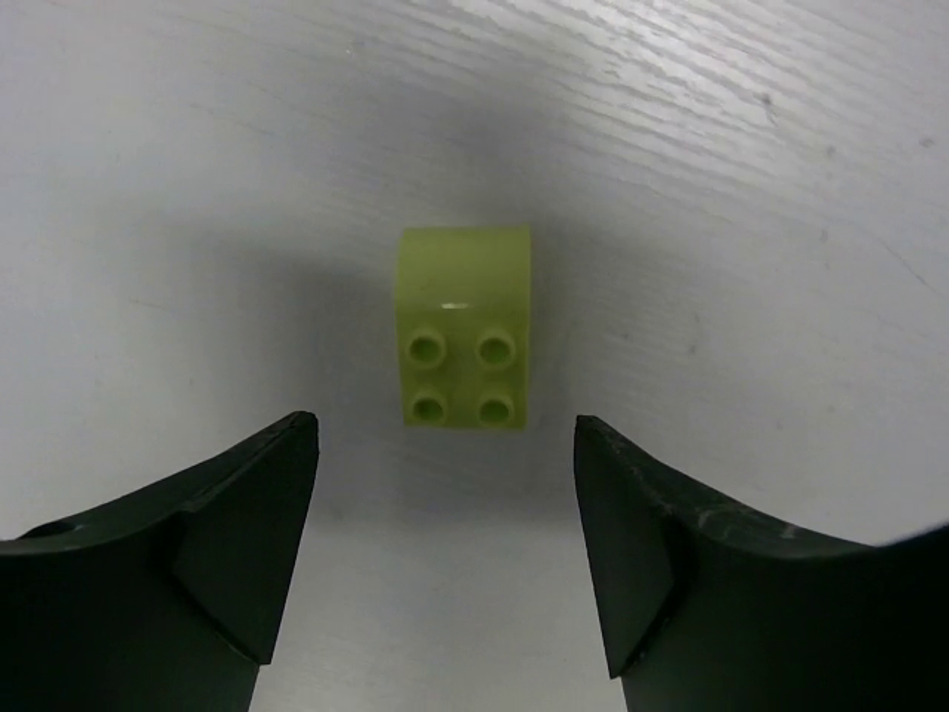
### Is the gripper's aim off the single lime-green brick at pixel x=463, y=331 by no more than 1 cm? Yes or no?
no

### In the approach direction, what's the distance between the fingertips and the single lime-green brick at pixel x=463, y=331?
The single lime-green brick at pixel x=463, y=331 is 0.9 cm ahead.

